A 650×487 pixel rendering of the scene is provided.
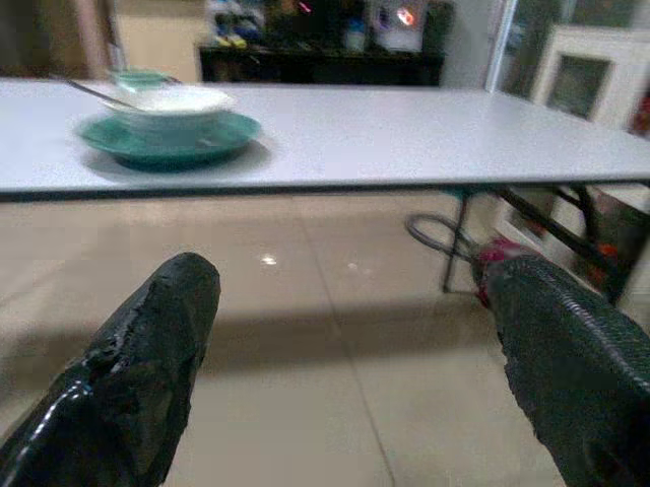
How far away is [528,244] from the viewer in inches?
55.46

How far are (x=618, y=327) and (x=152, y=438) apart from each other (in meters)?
0.075

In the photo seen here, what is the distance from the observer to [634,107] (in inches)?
41.36

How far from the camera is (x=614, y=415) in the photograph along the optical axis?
6.2 centimetres

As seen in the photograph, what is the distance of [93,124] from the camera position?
1.685ft

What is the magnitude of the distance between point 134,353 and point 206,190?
0.379 metres

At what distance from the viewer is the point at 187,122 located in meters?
0.458

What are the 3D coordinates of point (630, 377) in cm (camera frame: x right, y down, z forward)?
(4.5, 2.1, 6.1)

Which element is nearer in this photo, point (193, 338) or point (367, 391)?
point (193, 338)

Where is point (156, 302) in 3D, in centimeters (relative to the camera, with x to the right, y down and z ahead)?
(-2.9, 1.1, 7.1)

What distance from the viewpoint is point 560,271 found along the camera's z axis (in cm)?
8.2

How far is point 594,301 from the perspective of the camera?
72mm

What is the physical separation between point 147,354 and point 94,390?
0.010 metres

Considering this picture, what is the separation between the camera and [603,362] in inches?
2.52

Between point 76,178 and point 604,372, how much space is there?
478 mm

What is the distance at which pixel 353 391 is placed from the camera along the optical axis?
3.209 feet

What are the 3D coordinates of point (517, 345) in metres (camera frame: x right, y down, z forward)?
(0.039, 0.022, 0.084)

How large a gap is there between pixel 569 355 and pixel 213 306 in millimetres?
72

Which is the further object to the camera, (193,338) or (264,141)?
(264,141)

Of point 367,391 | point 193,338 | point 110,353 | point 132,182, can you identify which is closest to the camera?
point 110,353

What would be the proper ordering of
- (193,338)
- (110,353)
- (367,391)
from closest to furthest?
(110,353)
(193,338)
(367,391)

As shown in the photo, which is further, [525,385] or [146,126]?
[146,126]

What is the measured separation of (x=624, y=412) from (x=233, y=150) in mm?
493
